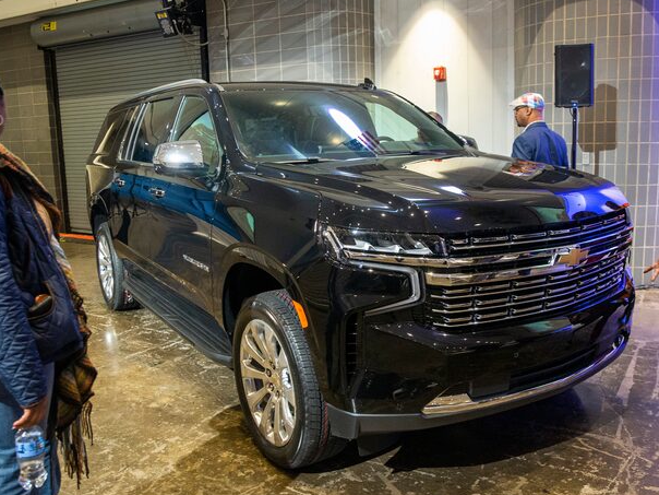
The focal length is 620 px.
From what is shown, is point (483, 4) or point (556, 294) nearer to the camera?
point (556, 294)

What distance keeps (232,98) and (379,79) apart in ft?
15.8

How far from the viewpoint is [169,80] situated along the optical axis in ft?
31.3

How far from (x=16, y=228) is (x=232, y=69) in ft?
23.6

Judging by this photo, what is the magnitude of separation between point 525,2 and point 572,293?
4.77 metres

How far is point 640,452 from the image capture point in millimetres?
2925

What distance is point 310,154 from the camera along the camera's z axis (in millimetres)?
3318

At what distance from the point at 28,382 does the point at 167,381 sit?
236 centimetres

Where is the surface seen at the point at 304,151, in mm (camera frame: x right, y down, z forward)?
(-128, -514, 3341)

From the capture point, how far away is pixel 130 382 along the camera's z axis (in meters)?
4.08

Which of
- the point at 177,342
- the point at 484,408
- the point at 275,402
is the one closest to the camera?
the point at 484,408

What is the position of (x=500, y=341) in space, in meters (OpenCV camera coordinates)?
(0.65, 0.36, 2.36)

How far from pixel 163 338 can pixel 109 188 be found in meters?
1.21

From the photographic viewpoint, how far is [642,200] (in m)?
6.00

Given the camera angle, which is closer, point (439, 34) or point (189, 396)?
point (189, 396)

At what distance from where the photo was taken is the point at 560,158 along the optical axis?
5220mm

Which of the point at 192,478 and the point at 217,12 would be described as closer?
the point at 192,478

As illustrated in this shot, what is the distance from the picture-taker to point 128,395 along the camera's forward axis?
154 inches

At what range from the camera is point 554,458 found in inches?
114

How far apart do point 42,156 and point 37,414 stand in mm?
10909

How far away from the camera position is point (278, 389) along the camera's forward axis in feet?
9.21

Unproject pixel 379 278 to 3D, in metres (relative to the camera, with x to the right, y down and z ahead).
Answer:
(0.19, 0.11, 2.32)

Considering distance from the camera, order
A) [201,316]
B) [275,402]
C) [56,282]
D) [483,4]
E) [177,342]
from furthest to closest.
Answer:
[483,4] > [177,342] > [201,316] > [275,402] > [56,282]
